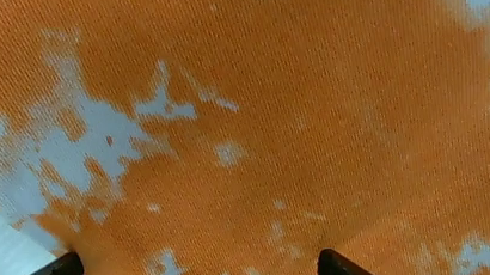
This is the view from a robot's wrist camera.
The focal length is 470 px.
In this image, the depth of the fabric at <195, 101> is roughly 0.124 m.
